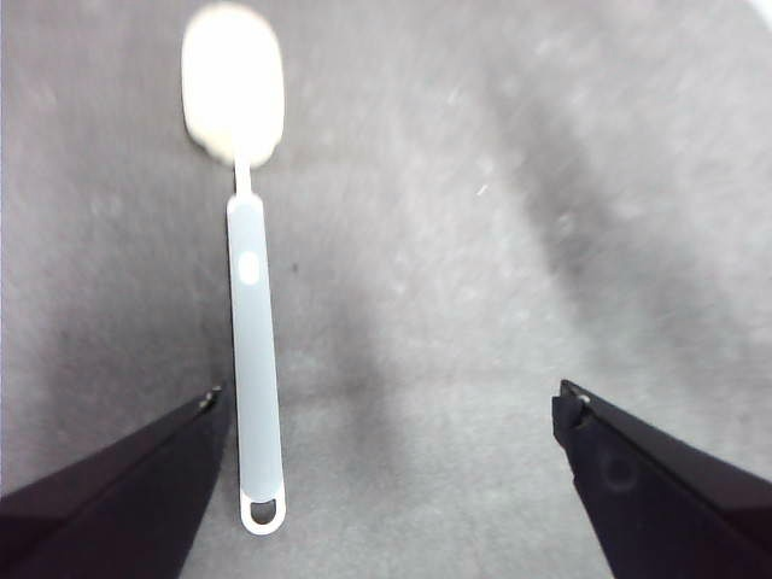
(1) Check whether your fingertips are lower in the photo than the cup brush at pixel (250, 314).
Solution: Yes.
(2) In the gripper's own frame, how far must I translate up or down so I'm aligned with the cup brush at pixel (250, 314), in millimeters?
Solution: 32 mm down.
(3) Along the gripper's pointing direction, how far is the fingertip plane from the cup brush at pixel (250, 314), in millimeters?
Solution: 129 mm.
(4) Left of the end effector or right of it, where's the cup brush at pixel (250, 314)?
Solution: Left.
